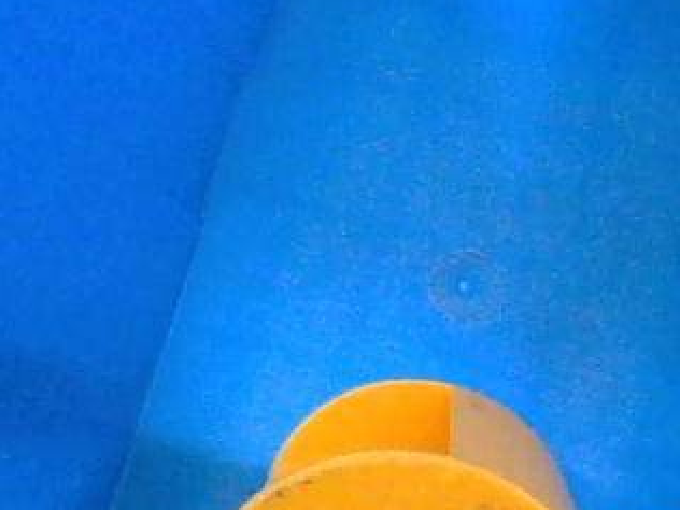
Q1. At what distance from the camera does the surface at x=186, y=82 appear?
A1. approximately 17.1 centimetres

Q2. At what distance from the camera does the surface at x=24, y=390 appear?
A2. approximately 13.8 centimetres

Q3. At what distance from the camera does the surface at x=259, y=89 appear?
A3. approximately 20.3 centimetres

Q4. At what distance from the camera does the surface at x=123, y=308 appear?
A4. approximately 16.9 centimetres

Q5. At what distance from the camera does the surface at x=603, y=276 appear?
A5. approximately 18.6 centimetres

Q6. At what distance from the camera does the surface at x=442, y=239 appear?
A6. approximately 19.2 centimetres

